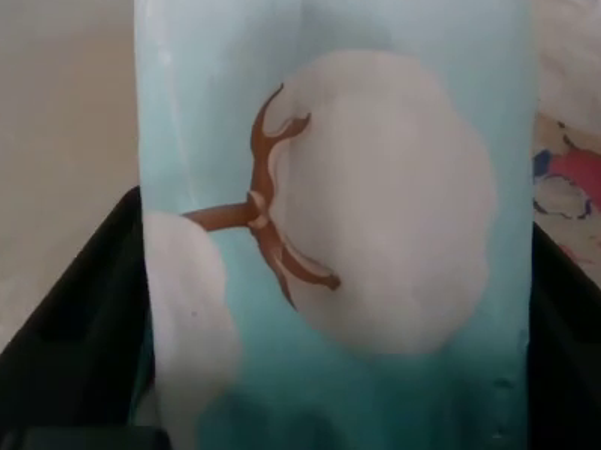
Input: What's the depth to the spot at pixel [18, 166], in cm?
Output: Approx. 22.9 cm.
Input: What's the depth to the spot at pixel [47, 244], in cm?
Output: Approx. 19.3 cm.
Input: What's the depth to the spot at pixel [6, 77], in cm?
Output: Approx. 28.5 cm.
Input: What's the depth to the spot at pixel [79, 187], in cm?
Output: Approx. 21.5 cm.
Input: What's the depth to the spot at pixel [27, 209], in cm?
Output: Approx. 20.8 cm.
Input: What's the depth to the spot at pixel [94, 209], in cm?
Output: Approx. 20.4 cm.
